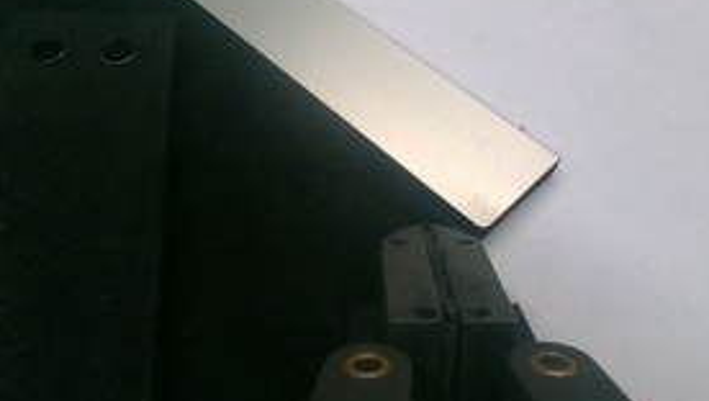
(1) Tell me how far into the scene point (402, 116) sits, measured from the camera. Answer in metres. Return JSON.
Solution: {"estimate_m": 0.14}
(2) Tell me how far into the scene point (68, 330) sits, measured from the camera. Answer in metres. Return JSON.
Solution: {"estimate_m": 0.09}
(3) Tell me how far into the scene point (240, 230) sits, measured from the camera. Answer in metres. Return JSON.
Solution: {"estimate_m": 0.10}
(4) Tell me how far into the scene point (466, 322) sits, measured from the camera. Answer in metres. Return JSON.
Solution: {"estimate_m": 0.07}
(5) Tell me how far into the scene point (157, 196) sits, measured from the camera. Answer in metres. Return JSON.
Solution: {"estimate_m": 0.10}
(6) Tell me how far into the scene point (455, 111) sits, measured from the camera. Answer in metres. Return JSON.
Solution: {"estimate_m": 0.14}
